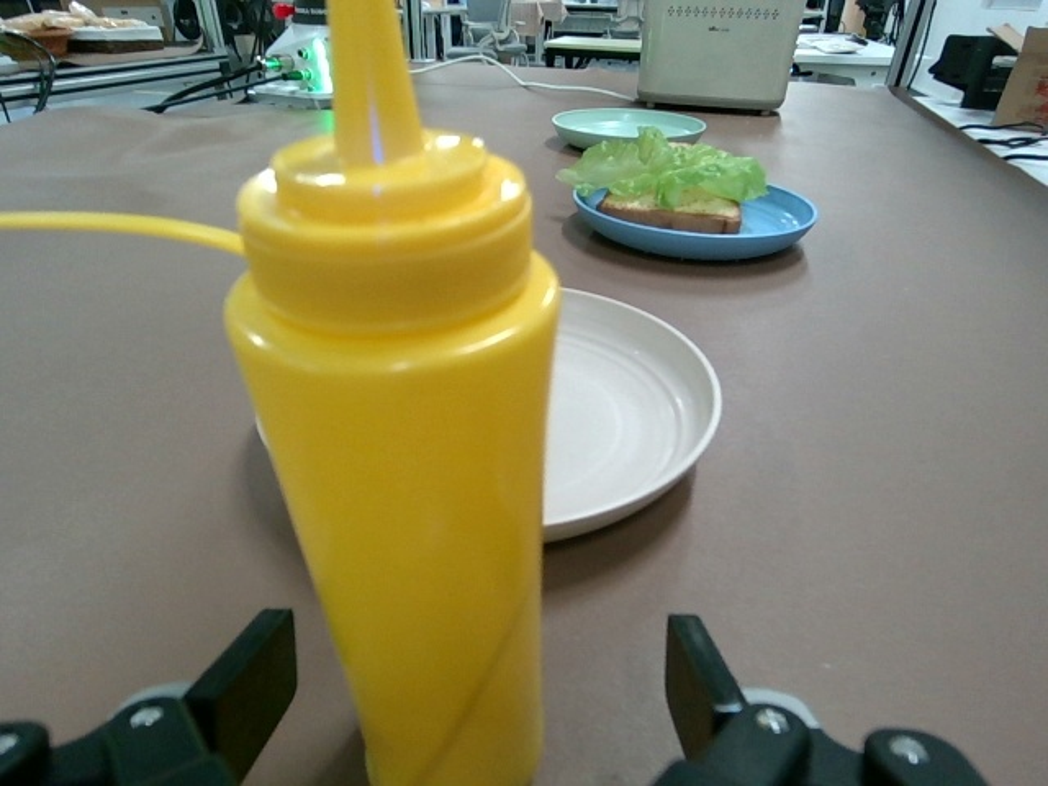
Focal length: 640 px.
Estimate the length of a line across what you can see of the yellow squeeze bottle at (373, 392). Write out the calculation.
True size ~ 4.1 cm
Edge pixels: (247, 387), (547, 399)
Size in the image = sqrt((547 - 247)**2 + (399 - 387)**2) = 300 px
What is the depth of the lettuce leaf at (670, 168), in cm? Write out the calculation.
True size ~ 15.3 cm
Edge pixels: (581, 156), (764, 182)
Size in the image = sqrt((764 - 581)**2 + (182 - 156)**2) = 185 px
Depth = focal length * true size / size in the image = 640 * 15.3 / 185 = 52.9 cm
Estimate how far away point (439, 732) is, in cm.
12.5
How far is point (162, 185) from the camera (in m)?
0.608
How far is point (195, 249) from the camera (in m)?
0.471
